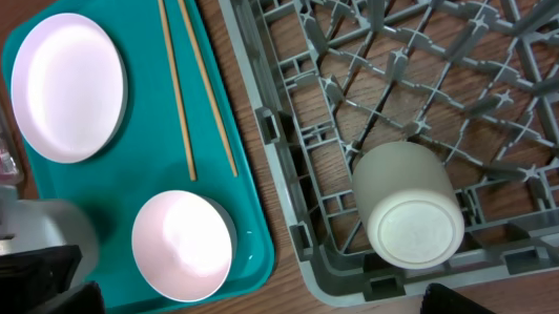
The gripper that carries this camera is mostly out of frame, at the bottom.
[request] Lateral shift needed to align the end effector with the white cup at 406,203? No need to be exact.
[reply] 9 cm right.
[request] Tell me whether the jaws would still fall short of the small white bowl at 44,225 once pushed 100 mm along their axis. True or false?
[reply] True.
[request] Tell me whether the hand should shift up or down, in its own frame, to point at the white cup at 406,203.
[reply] Down.
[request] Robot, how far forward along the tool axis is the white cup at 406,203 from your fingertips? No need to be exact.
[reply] 11 cm.
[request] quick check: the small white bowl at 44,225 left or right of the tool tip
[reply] Left.
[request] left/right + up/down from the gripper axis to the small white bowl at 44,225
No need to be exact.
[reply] 22 cm left, 12 cm down.
